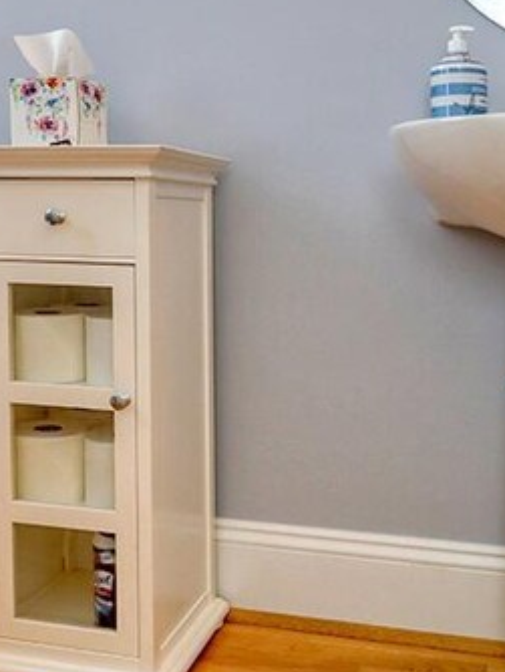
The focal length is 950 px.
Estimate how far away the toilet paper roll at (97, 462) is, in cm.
141.8
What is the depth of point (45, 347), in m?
1.425
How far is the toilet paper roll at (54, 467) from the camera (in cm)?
143.3
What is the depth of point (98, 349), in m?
1.411
